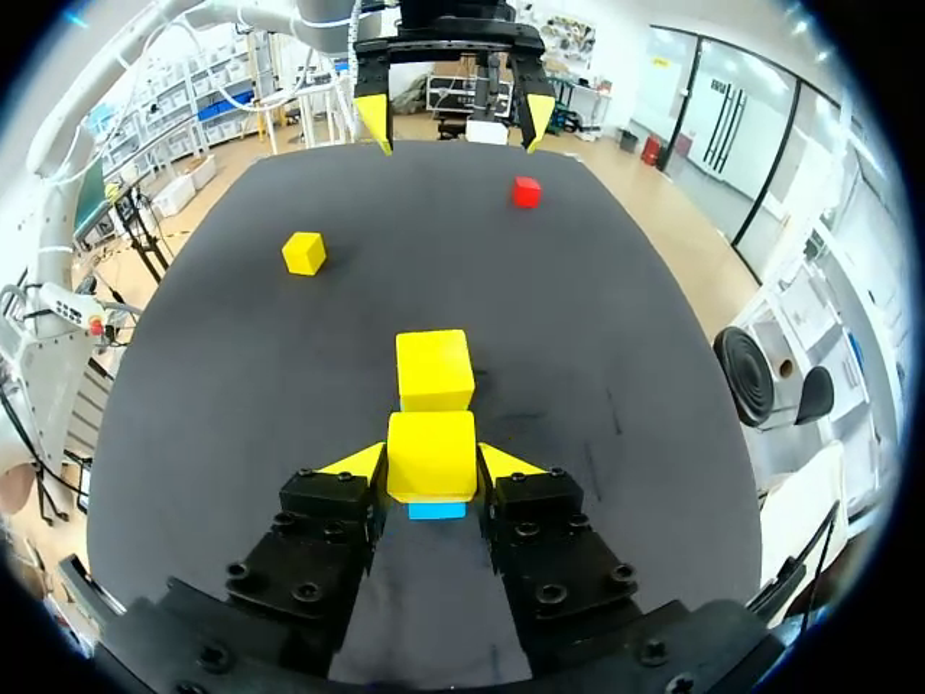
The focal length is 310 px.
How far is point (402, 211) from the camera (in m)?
0.345
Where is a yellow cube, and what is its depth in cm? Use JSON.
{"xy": [435, 369], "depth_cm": 12.4}
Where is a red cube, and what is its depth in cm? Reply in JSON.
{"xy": [528, 191], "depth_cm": 35.2}
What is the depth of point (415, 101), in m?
2.959
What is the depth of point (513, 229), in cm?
33.7
